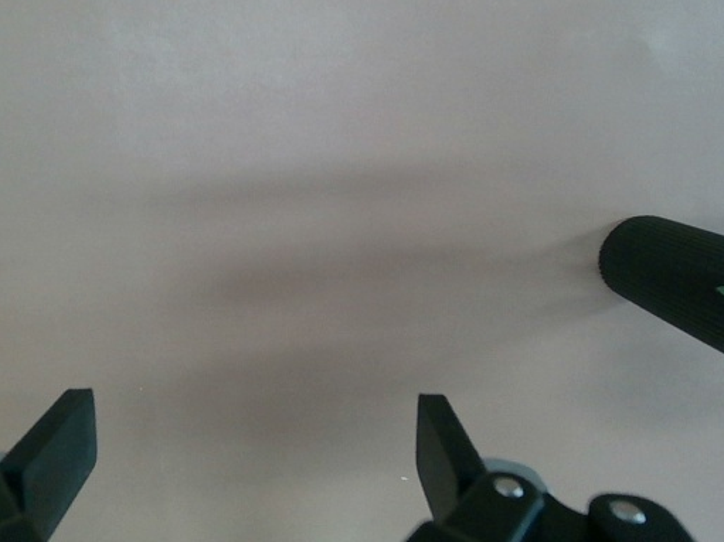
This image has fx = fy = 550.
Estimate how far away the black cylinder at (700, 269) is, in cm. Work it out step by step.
Physical span ≈ 9.1 cm
Edge pixels: (667, 321), (723, 236)
Span in the image = √((723 − 667)² + (321 − 236)²) = 102 px
Distance = focal length × physical span / span in the image = 550 × 9.1 / 102 = 49.1 cm
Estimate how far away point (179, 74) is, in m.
0.54
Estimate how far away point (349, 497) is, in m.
0.64
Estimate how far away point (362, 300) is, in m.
0.59
